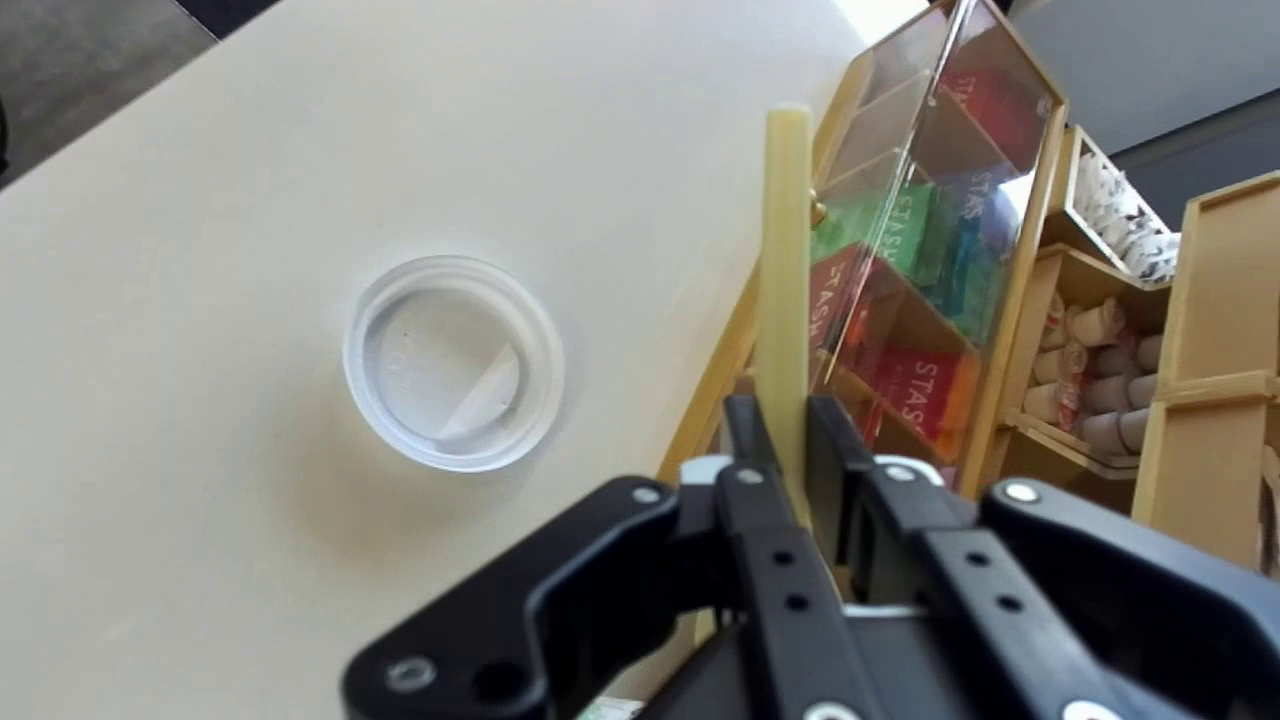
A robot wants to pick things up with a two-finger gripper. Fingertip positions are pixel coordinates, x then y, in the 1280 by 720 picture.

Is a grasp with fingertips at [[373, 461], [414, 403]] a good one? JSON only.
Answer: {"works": true}

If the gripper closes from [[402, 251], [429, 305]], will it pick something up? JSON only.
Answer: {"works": true}

